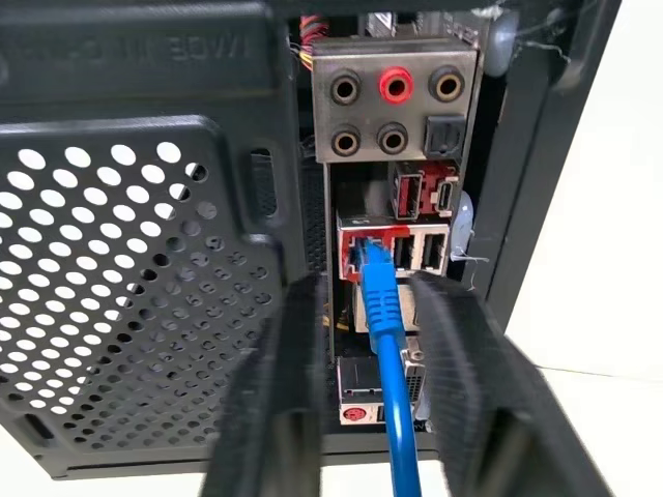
port pixel: 363,253
